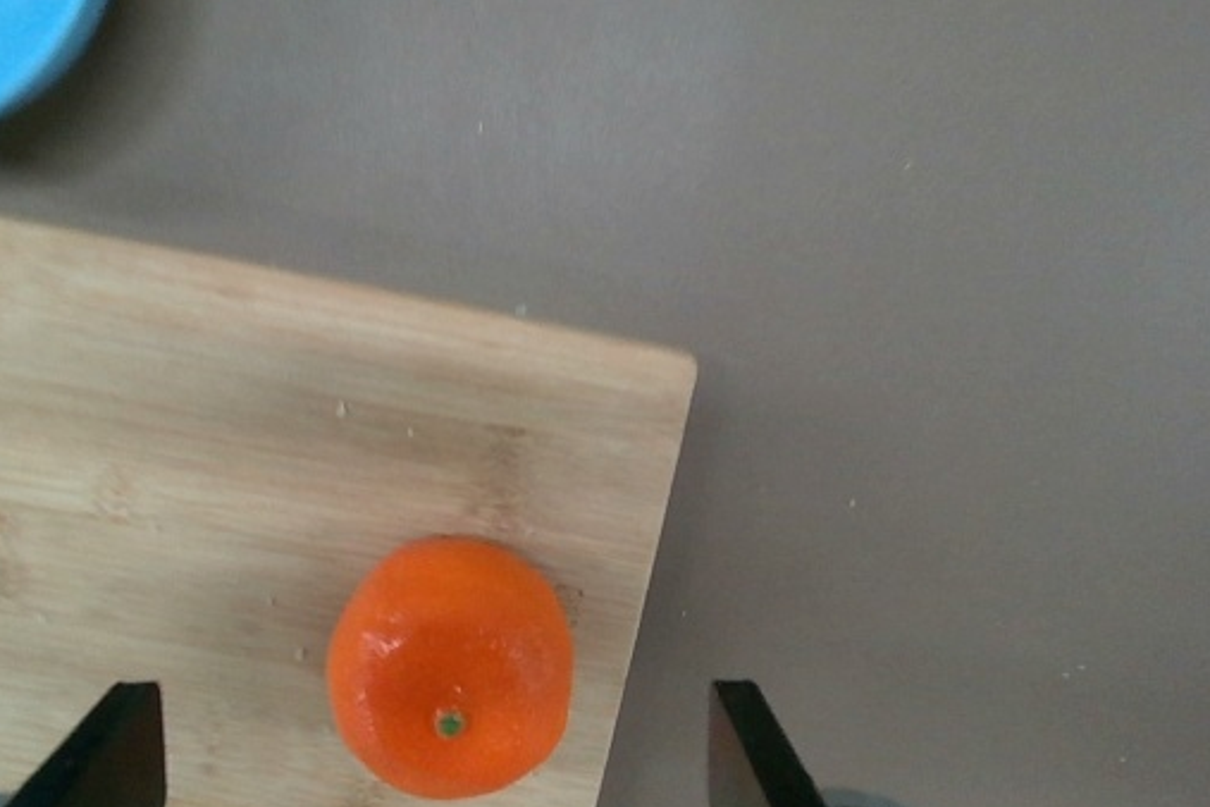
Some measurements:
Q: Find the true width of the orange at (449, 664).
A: 72 mm
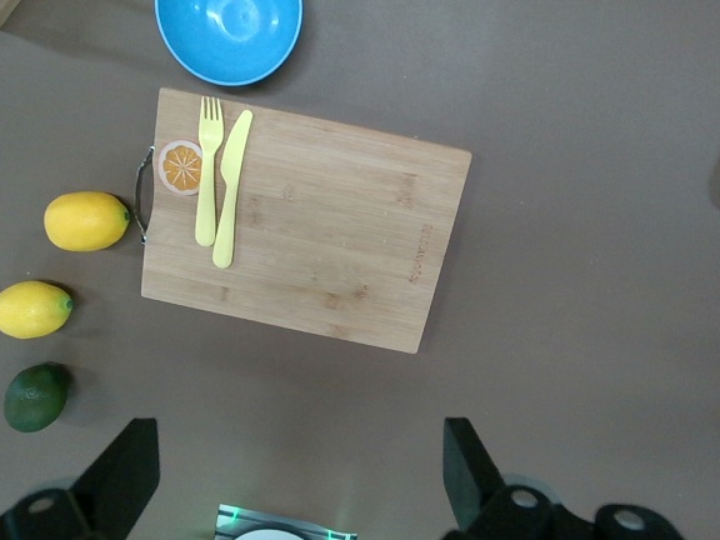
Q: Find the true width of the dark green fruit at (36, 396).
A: 66 mm
